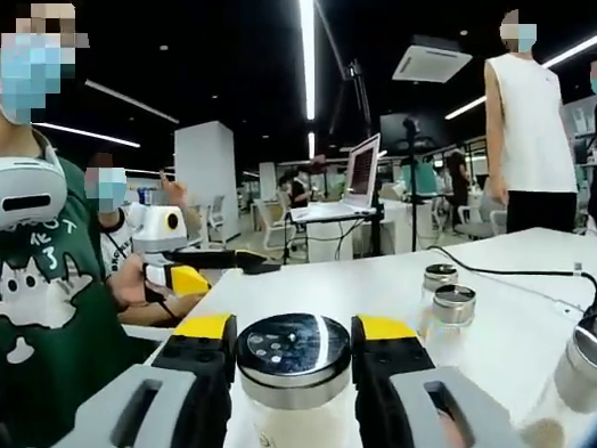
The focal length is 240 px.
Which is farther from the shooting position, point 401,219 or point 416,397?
point 401,219

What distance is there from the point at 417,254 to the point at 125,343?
27.75 inches

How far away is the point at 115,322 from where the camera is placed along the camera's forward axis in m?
0.275

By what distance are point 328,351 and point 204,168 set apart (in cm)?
428.9

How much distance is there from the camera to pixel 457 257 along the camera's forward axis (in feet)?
1.723

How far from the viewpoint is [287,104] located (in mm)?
4143

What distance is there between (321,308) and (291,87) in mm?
3920

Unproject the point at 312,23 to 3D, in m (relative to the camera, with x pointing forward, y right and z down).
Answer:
(1.616, 0.141, -1.811)

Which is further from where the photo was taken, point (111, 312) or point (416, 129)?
point (416, 129)

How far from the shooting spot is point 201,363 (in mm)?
65

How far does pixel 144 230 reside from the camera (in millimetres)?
289

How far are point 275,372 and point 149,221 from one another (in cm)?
29.3

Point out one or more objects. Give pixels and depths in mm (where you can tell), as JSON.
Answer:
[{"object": "bench", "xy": [501, 278]}, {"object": "seasoning bottle", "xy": [294, 392], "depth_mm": 79}]

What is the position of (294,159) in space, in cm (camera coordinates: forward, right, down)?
(553.9, -9.3, -153.3)

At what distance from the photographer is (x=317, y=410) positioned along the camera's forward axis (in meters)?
0.165

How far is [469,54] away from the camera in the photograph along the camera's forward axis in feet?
5.810

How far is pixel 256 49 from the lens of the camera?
2.360 meters

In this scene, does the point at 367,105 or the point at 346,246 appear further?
the point at 346,246
